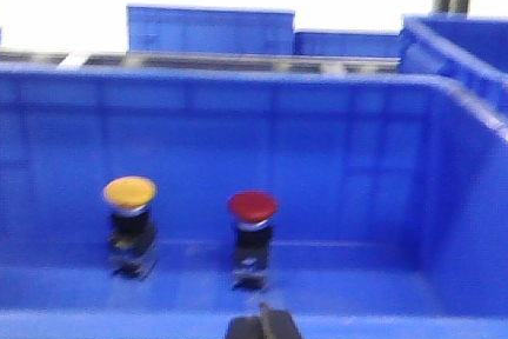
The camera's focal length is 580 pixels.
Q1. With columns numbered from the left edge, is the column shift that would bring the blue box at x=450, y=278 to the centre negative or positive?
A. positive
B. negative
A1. B

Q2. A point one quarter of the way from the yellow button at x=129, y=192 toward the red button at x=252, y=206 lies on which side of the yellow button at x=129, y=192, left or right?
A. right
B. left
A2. A

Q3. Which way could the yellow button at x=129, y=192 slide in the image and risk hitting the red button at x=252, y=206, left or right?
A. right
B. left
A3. A

